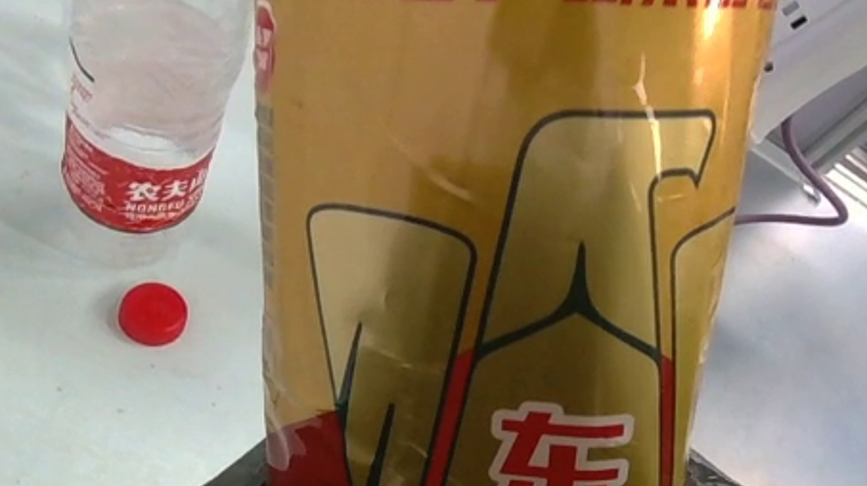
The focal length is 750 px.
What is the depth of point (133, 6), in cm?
26.5
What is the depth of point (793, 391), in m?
0.606
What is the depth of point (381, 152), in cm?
7.9
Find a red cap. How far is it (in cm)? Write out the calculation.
Pixel: (154, 314)
Edge pixels: (153, 284), (153, 345)
Apparent size = 345 - 284 = 61 px
Physical size ~ 3.2 cm
Depth = focal length * physical size / apparent size = 750 * 3.2 / 61 = 39.3 cm
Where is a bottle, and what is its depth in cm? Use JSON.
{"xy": [161, 6], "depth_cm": 26.8}
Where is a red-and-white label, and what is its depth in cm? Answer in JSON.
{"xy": [127, 198], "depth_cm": 33.3}
